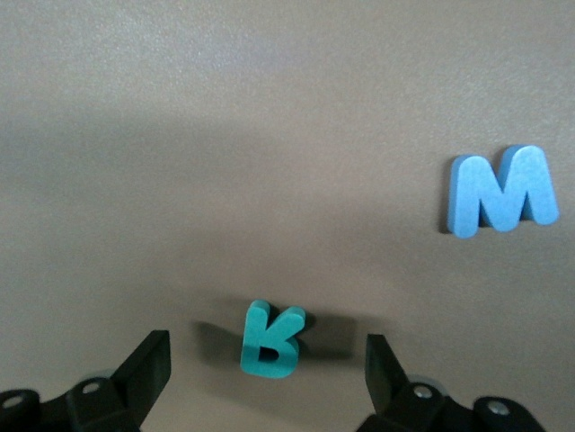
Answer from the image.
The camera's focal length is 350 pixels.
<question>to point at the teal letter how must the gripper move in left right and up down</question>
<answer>right by 0.2 cm and up by 1.2 cm</answer>
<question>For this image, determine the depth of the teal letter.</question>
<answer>15.0 cm</answer>
